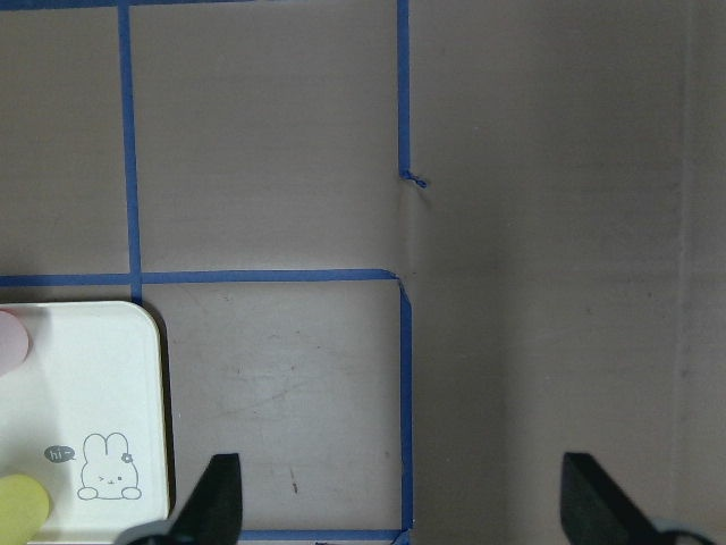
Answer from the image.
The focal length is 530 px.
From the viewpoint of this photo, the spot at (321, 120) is 454 millimetres away.
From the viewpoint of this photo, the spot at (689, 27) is 440 millimetres away.
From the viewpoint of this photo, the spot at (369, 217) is 459 millimetres away.
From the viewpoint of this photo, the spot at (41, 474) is 483 millimetres away.
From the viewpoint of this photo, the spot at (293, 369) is 472 millimetres away.
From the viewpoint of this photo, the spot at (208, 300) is 469 millimetres away.
